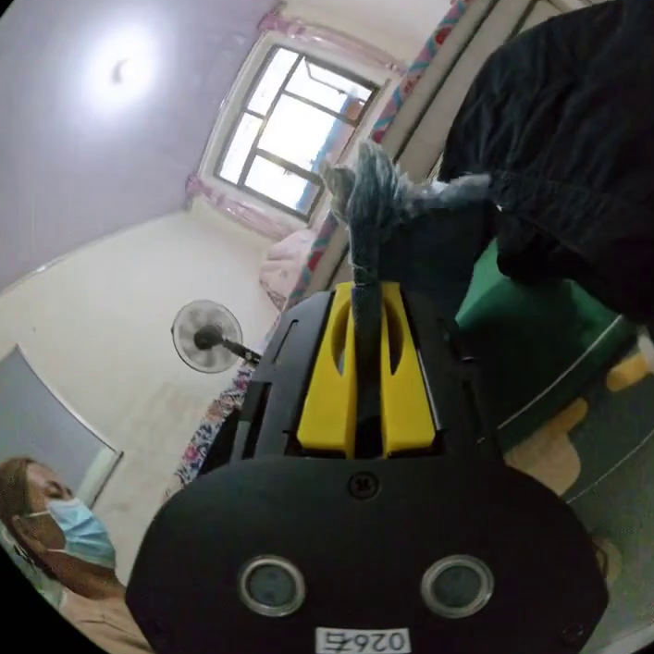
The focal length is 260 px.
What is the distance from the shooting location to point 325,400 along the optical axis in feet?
0.244

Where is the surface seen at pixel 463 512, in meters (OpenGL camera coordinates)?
(0.025, -0.039, -0.041)

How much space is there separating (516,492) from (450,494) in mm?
15

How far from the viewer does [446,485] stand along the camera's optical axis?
0.046 m

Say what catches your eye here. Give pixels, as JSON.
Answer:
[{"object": "black garment", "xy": [610, 134]}]

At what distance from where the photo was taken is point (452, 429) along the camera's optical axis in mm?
61

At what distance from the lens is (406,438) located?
0.203 feet

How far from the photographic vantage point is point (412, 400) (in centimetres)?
7.0

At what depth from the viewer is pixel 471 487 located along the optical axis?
0.144 feet

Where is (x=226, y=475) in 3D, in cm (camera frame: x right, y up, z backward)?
(-2.4, -3.5, -5.4)

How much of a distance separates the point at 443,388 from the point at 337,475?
3.9 cm

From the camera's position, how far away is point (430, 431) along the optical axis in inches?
2.45

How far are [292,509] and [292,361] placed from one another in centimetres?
4.6

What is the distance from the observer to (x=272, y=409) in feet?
0.240

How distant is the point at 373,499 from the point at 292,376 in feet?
0.143
